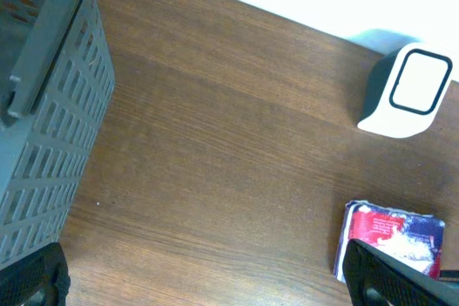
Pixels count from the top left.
Which one, up or down in the camera frame, makes the tool point straight at the grey basket located at <21, 68>? Use a full sentence.
For pointing at the grey basket located at <21, 68>, the required shift in the wrist image is up.
Which way is the grey basket located at <21, 68> from the fingertips, left or right, and how far? Use a full sentence.
Lining my fingers up with the grey basket located at <21, 68> takes a sideways move of 112 mm left.
The grey basket located at <21, 68>: how far in front of the fingers, along the direction the hand points? Use a full sentence.
Looking down the gripper's axis, the fingertips are behind the grey basket located at <21, 68> by 103 mm.
